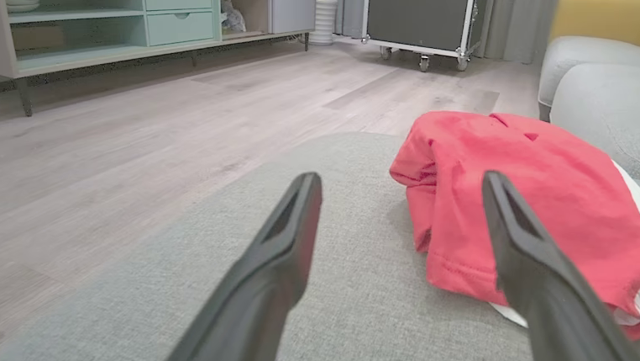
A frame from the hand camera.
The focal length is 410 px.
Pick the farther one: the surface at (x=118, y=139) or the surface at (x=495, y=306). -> Comparing the surface at (x=118, y=139) with the surface at (x=495, y=306), the object at greater depth is the surface at (x=118, y=139).
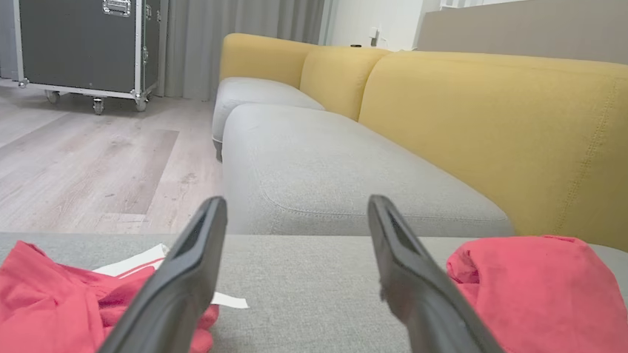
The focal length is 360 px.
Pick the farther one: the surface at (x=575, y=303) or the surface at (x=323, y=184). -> Comparing the surface at (x=575, y=303) with the surface at (x=323, y=184), the object at greater depth is the surface at (x=323, y=184).
